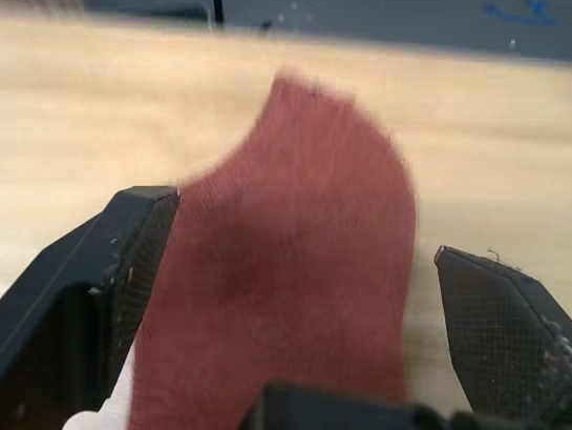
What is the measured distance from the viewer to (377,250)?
124mm

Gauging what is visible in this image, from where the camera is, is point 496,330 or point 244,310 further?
point 244,310

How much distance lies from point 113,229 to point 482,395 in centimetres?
7.6

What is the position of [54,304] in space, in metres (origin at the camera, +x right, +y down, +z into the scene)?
(-0.033, 0.013, 0.058)

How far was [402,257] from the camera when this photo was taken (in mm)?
126

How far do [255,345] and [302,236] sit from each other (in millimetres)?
33

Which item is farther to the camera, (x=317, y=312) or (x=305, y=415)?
(x=317, y=312)

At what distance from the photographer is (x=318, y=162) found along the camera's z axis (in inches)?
5.15

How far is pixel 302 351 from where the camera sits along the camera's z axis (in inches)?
4.39

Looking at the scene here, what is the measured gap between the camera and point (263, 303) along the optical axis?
11.6 centimetres

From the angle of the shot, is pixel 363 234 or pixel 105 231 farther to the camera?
pixel 363 234

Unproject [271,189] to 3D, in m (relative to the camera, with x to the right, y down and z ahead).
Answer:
(-0.005, -0.008, 0.127)

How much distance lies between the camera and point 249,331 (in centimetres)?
11.3

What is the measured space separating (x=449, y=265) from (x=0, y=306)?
9.2 centimetres

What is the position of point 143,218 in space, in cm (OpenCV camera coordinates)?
(-2.6, 0.1, 7.5)

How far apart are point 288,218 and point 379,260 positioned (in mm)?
30

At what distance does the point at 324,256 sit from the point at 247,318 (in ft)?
0.092

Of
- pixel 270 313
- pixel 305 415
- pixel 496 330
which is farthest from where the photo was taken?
pixel 270 313

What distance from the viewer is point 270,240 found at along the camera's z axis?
0.121m

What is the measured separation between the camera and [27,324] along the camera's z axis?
0.182ft

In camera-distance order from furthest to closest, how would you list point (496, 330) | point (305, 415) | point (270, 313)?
1. point (270, 313)
2. point (496, 330)
3. point (305, 415)

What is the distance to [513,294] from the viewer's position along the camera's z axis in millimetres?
76
